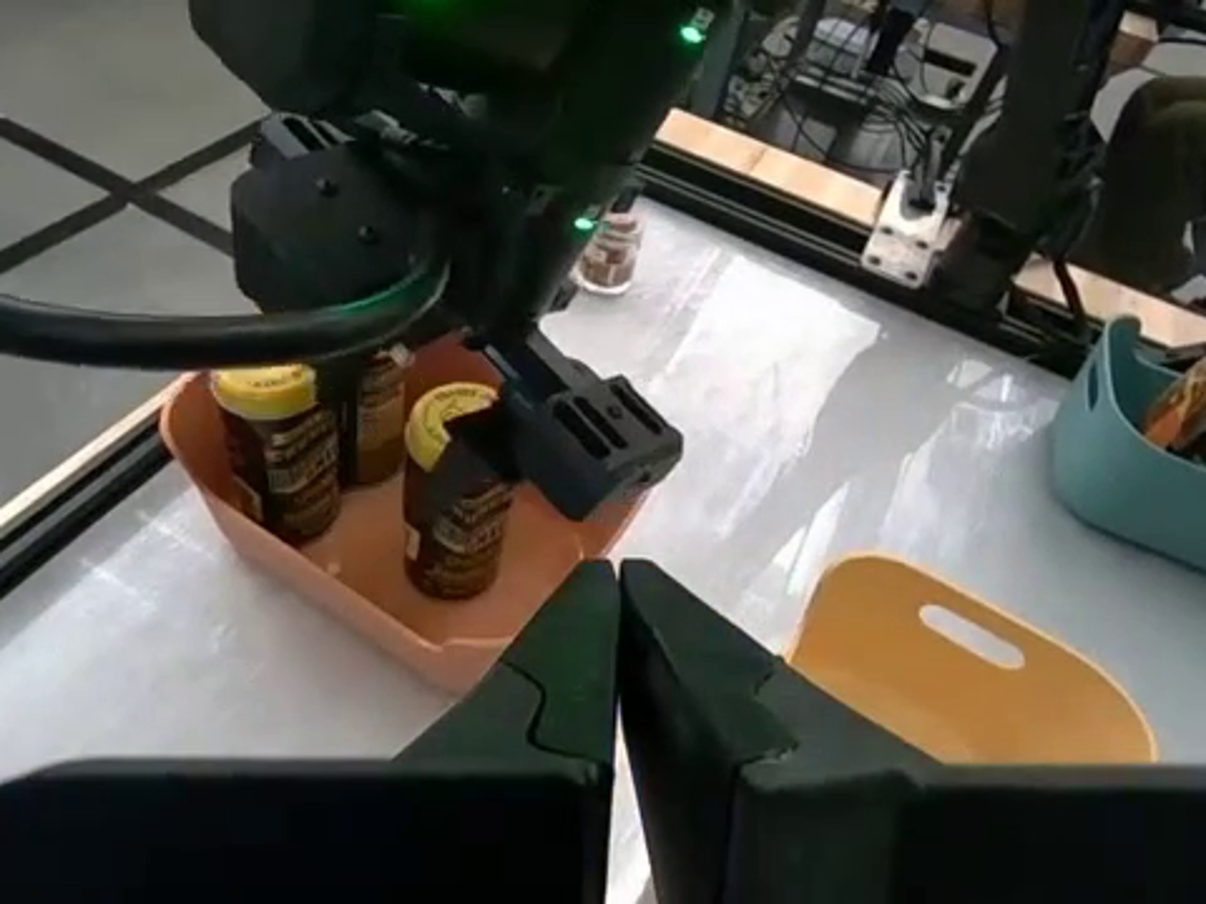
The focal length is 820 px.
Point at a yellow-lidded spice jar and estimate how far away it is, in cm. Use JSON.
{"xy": [282, 440], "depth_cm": 35.2}
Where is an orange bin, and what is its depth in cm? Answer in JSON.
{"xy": [976, 686], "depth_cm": 37.7}
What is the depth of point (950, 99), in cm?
270.0
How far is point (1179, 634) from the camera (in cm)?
47.0
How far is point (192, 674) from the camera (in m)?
0.366
